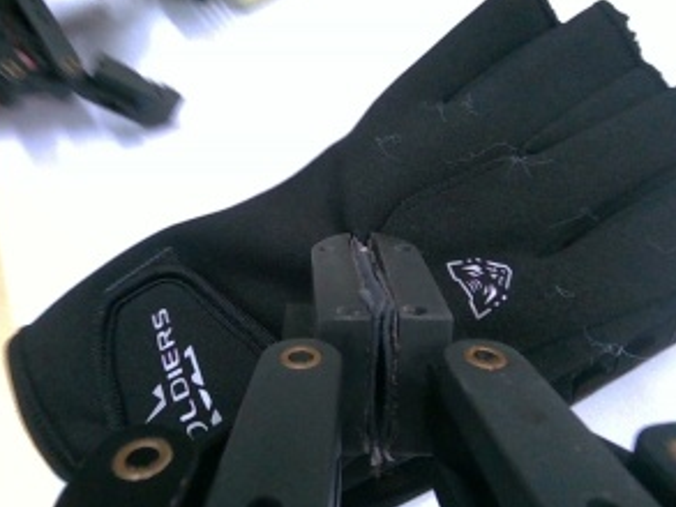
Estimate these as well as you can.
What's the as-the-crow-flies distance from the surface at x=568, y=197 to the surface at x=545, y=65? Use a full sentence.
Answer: As the crow flies, the surface at x=568, y=197 to the surface at x=545, y=65 is 5 cm.
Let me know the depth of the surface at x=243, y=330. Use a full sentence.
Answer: Measured from the camera, the surface at x=243, y=330 is 16 cm away.
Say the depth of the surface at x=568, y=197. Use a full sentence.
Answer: In this image, the depth of the surface at x=568, y=197 is roughly 17 cm.
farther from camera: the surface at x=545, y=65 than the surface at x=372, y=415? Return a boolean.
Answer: True
